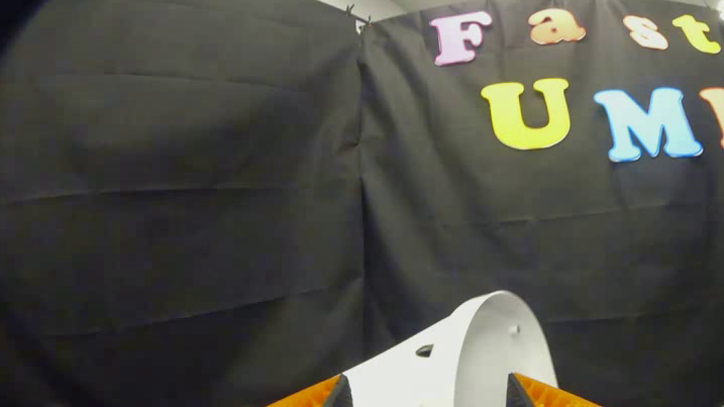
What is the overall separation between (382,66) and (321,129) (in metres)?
0.472

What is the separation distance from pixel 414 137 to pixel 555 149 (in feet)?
1.700

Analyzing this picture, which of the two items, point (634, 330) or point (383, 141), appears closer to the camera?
point (634, 330)

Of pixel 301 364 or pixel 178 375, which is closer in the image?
pixel 178 375

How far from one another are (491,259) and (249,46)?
4.051ft

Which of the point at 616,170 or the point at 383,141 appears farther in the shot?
the point at 383,141

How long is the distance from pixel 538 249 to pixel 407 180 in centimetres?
54.3

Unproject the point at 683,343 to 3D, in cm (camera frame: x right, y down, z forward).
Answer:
(97.8, 48.1, 56.7)

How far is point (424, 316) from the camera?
1.072m

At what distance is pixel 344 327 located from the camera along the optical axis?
1063 mm

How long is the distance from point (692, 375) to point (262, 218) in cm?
154.9

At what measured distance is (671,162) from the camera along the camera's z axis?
70.2 centimetres

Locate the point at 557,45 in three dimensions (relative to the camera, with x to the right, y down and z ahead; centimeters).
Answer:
(73.2, -78.0, 103.7)

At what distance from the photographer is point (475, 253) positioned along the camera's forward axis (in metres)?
1.044

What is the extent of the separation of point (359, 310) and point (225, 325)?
48.8cm

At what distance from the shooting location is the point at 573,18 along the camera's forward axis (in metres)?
1.013

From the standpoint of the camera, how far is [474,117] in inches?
44.87

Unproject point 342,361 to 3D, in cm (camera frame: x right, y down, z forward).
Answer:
(-9.1, 60.9, 101.9)

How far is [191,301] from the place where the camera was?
0.788 metres

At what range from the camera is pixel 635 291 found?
0.707 m

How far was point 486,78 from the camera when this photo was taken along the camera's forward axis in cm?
116.2
